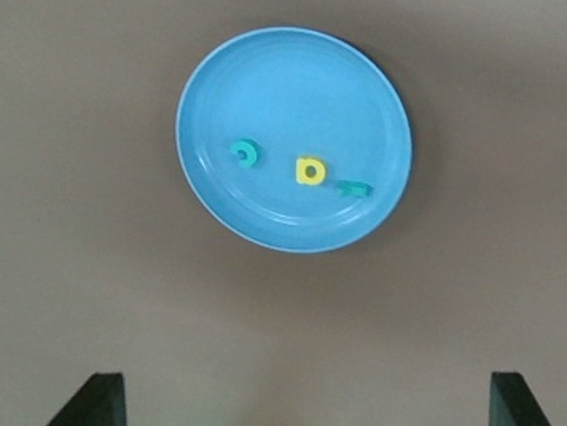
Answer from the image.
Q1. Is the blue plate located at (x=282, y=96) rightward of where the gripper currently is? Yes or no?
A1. no

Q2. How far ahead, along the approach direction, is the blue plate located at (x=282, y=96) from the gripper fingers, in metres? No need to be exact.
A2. 0.36

